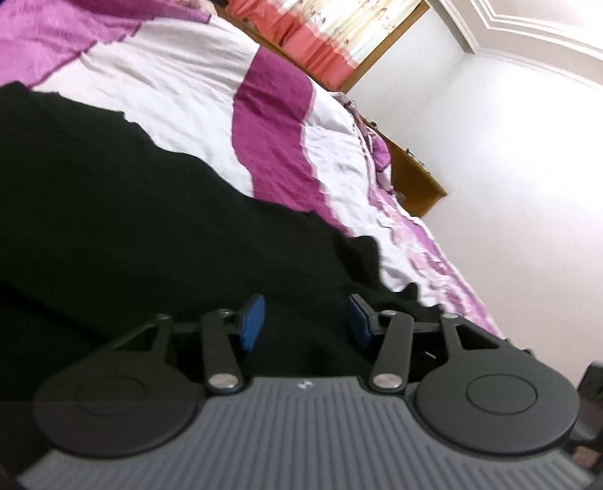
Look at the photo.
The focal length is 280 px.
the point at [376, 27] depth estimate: 2.222 m
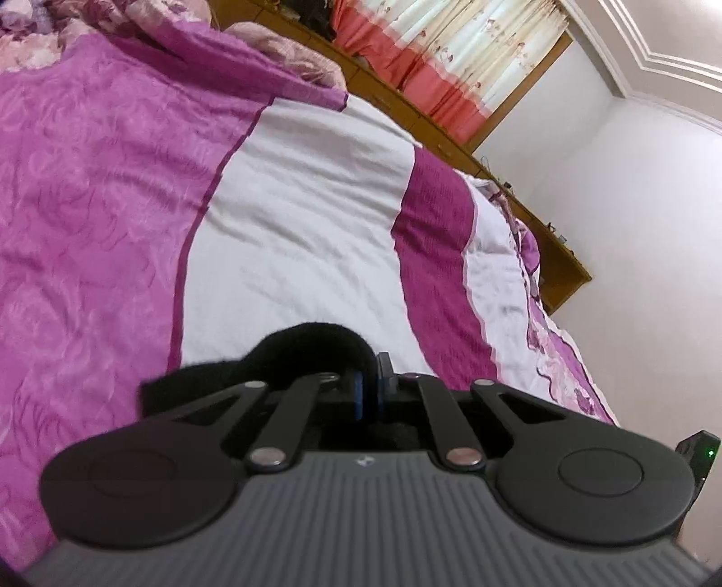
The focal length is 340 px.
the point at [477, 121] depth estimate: 2.456 m
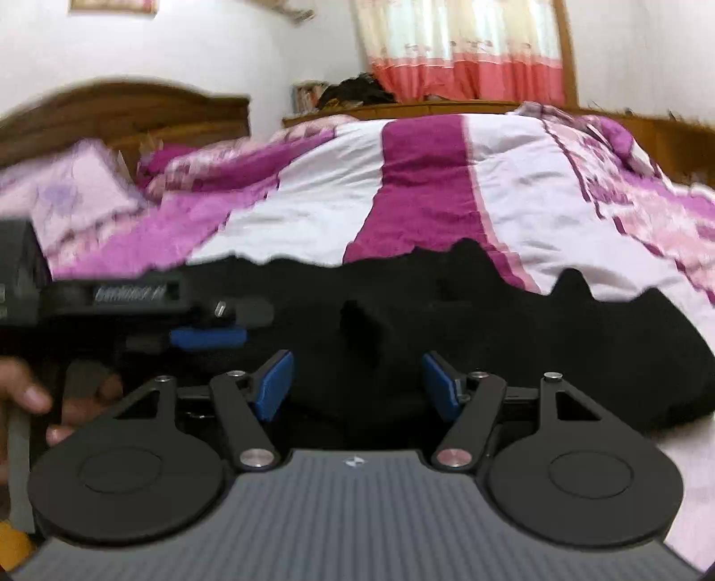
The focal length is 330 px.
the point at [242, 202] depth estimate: 0.785 m
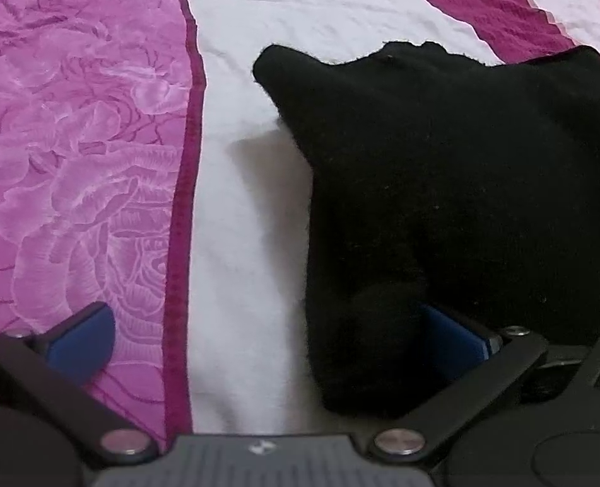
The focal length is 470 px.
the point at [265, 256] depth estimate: 0.187 m
